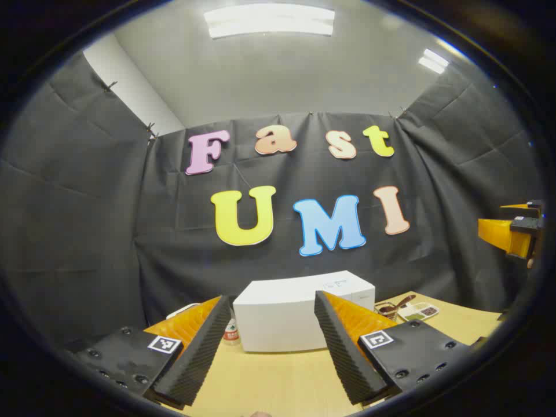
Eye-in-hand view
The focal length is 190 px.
Measured from the camera, the white microwave at x=296, y=313 is 46.3 centimeters away.
Measured from the camera, the small red-labelled bottle at x=231, y=331 is 53.4 centimeters away.
Measured from the camera, the spot at x=307, y=114 is 123.6 centimeters away.
Measured from the camera, the spot at x=158, y=296 is 76.7 centimeters away.
Measured from the camera, the spot at x=370, y=270 is 84.3 centimeters away.
Measured from the camera, the spot at x=173, y=308 is 76.3 centimeters away.
